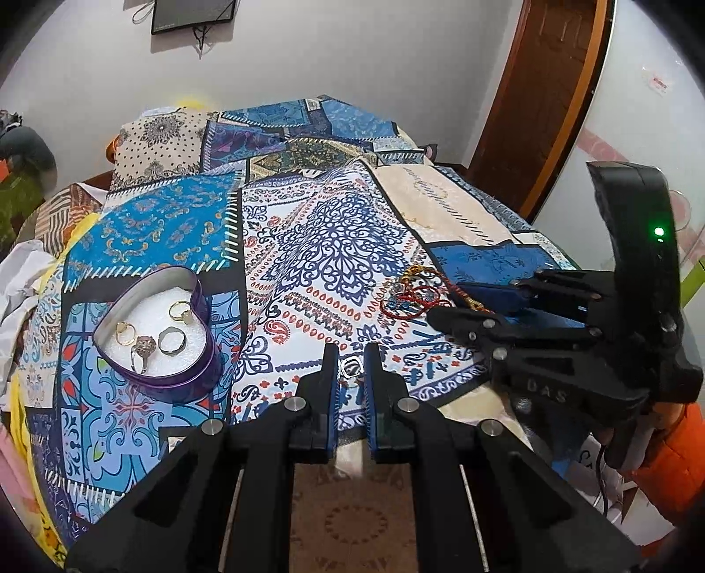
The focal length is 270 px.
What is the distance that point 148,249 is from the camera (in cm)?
22.4

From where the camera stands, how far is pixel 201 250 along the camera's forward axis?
0.239 m

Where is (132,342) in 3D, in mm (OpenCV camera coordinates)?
(-157, 41, 142)

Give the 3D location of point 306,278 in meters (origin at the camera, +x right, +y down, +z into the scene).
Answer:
(-0.032, -0.004, 0.186)

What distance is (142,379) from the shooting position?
0.120 meters

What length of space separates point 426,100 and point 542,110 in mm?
838

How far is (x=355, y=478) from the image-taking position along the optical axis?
0.318 feet

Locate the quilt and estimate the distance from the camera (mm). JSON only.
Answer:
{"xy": [334, 246], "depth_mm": 208}

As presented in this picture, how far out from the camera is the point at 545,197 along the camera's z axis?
3.322 ft

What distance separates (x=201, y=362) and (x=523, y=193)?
204.7 centimetres

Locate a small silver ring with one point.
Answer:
[351, 366]

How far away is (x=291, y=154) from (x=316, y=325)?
1.276 feet

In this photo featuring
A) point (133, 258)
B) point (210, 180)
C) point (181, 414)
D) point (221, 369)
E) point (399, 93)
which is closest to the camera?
point (181, 414)

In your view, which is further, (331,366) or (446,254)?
(446,254)

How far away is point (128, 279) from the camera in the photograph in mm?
189

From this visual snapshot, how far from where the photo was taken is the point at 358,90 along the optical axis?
1314 mm

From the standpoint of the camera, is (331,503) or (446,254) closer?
(331,503)

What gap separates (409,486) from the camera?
9.4 cm

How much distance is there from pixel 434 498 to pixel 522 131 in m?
2.162
